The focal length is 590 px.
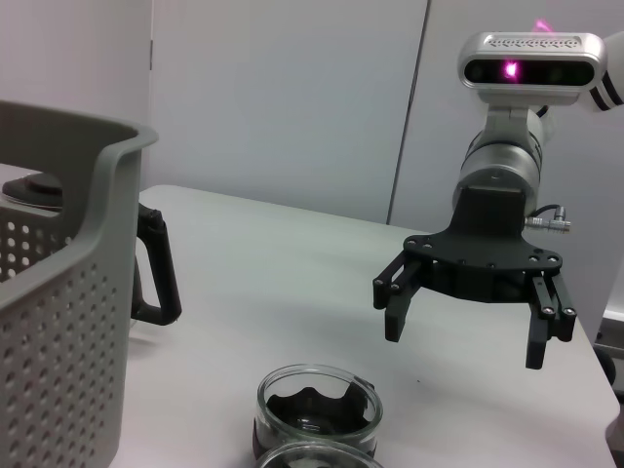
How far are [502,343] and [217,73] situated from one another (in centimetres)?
57.7

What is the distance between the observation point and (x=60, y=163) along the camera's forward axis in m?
0.337

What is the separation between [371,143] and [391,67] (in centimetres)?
11.3

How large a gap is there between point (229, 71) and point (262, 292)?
43.3 cm

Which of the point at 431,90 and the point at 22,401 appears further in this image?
the point at 431,90

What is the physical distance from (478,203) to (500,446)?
0.170 m

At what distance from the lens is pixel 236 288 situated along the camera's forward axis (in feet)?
1.963

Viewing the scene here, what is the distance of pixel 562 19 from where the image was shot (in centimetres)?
81.1

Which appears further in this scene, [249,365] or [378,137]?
[378,137]

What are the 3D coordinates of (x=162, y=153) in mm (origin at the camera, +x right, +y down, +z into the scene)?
(-228, -135, 948)

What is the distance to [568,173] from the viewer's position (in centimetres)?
84.1

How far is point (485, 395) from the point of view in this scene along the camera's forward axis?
470 millimetres

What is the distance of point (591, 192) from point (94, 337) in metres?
0.763

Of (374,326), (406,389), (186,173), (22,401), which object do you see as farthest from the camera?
(186,173)

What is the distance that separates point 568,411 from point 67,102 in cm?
60.0

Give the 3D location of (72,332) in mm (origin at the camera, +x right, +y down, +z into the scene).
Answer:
(-100, 41, 257)

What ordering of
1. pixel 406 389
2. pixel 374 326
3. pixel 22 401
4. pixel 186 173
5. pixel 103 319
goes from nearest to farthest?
pixel 22 401 < pixel 103 319 < pixel 406 389 < pixel 374 326 < pixel 186 173

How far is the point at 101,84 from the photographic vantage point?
75.5cm

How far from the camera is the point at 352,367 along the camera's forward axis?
483mm

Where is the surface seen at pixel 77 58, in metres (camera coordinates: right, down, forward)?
(-0.263, -0.207, 0.691)

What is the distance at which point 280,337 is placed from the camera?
512 mm

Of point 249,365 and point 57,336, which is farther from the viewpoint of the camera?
point 249,365

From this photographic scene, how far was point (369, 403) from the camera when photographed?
1.219 feet
